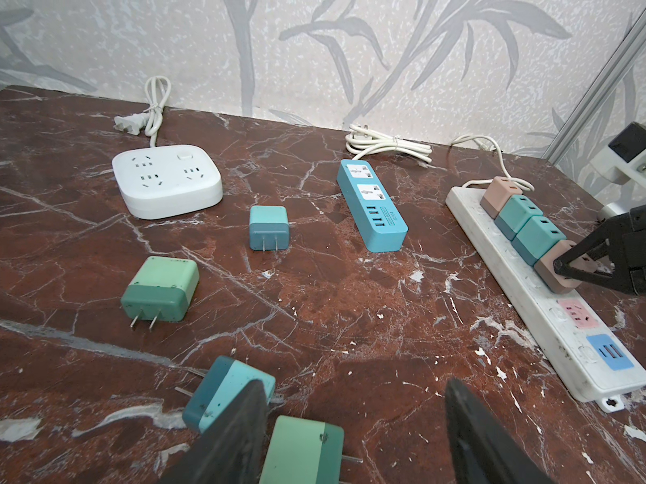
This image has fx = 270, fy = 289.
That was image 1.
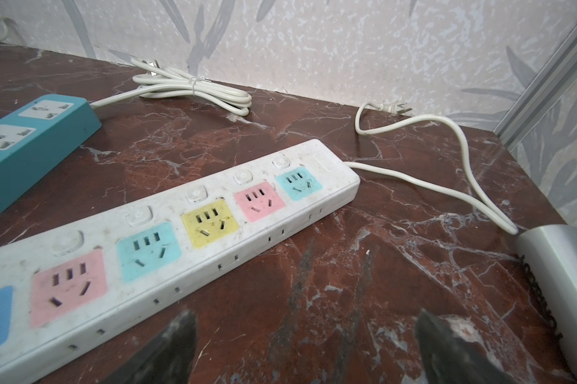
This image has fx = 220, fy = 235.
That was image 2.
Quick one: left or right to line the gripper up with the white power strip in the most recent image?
Left.
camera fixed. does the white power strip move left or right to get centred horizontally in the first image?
Left.
